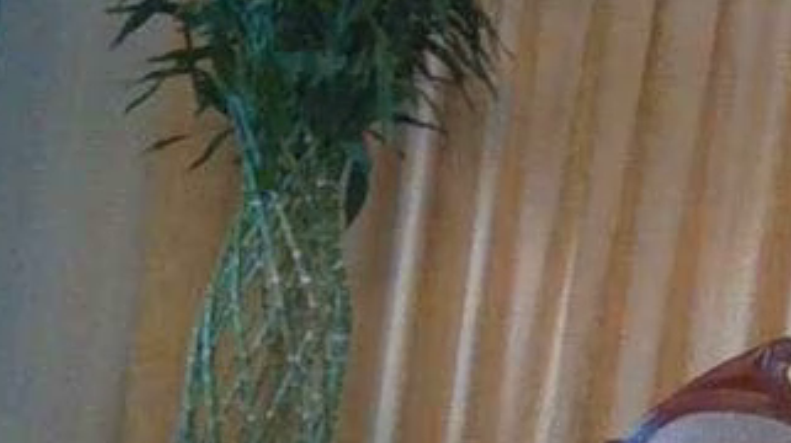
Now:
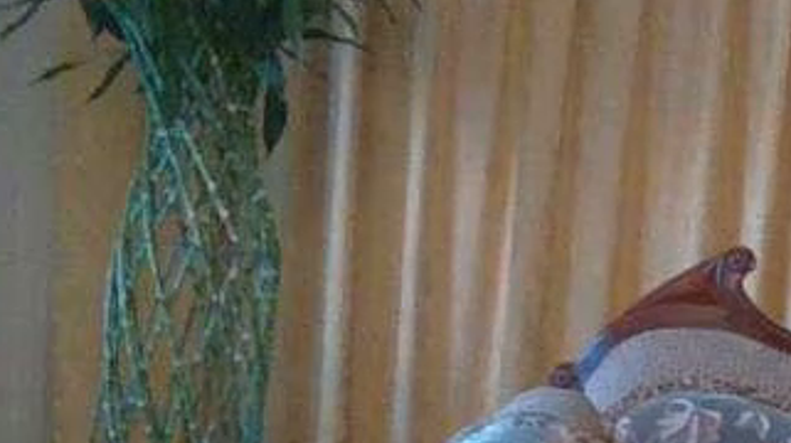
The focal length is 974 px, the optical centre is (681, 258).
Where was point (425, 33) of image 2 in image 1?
[497, 119]
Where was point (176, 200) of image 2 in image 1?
[262, 265]
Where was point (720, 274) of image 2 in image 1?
[766, 362]
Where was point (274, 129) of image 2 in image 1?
[355, 203]
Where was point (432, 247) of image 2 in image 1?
[490, 321]
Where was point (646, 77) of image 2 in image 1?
[703, 170]
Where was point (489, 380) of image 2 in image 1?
out of view
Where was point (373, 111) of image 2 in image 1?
[444, 190]
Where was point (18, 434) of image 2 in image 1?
out of view
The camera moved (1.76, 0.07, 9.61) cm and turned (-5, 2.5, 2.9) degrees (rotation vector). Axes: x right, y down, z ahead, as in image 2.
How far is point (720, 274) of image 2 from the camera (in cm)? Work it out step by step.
Same point in image 1: (766, 362)
Lens distortion: small
Corrected for the turn = (766, 362) rotated by (5, -2.5, -2.9) degrees = (726, 273)
Shift in x = 726 - 720 = 6 px, too small to triangulate
Depth ≈ 187.7 cm
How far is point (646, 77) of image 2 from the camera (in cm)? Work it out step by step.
Same point in image 1: (703, 170)
Lens distortion: small
Corrected for the turn = (703, 170) rotated by (5, -2.5, -2.9) degrees = (654, 83)
Shift in x = 654 - 646 = 8 px, too small to triangulate
Depth ≈ 240.7 cm
